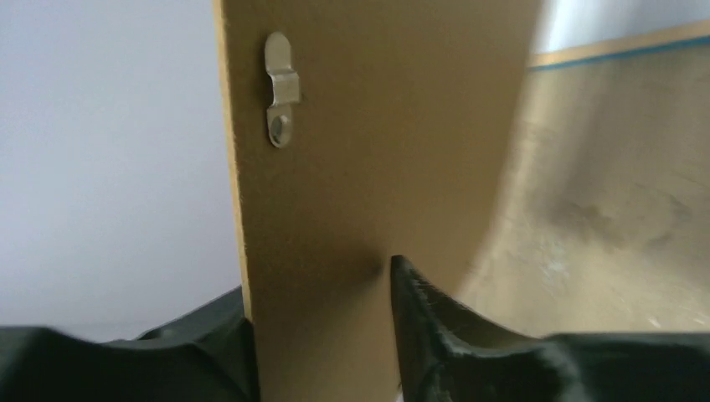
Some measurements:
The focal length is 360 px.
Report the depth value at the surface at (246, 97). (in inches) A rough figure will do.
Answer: 3 inches
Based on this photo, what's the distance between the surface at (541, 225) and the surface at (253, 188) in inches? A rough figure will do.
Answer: 18 inches
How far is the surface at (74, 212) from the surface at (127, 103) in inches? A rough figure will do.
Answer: 8 inches
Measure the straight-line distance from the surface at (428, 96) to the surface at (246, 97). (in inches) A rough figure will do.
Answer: 4 inches
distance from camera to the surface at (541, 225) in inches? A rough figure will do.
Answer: 19 inches
